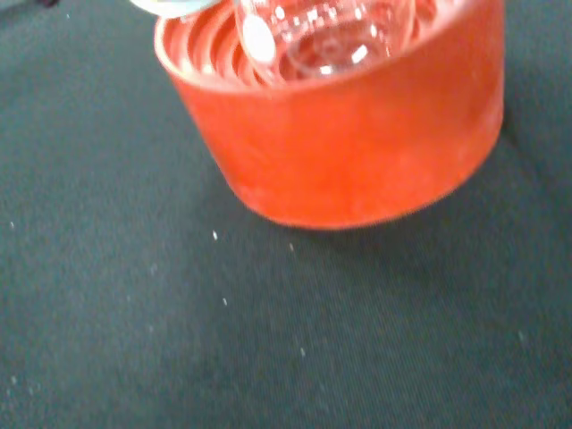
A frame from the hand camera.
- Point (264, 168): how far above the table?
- about 2.3 centimeters
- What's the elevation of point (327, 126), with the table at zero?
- about 3.6 centimeters
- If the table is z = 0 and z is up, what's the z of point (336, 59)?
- about 3.2 centimeters
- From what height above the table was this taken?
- about 11.4 centimeters
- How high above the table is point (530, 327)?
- about 0.0 centimeters
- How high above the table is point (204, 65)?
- about 3.9 centimeters
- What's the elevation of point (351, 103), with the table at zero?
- about 4.1 centimeters
